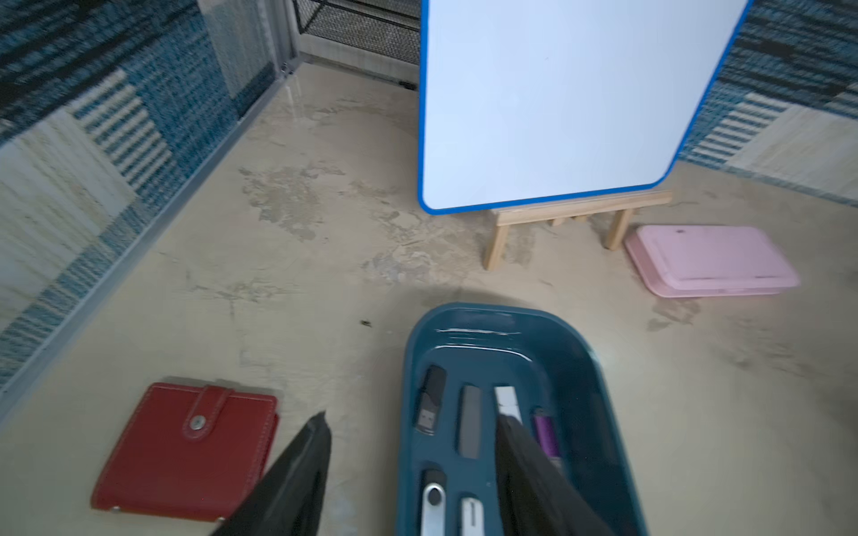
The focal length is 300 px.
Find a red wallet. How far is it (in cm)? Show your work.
Position in the image: (186, 464)
Edge pixels: (117, 442), (265, 459)
Span in the image = sqrt((265 - 117)^2 + (459 - 442)^2) = 149 px
Actual span: about 10.5 cm
Distance from the camera = focal length * actual span / span in the image = 300 * 10.5 / 149 = 21.1 cm
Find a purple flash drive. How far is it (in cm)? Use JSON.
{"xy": [546, 430], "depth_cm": 27.4}
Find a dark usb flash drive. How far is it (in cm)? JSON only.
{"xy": [436, 374], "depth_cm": 28.7}
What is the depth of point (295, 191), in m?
0.386
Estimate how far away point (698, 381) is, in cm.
33.2
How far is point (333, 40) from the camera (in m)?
0.528
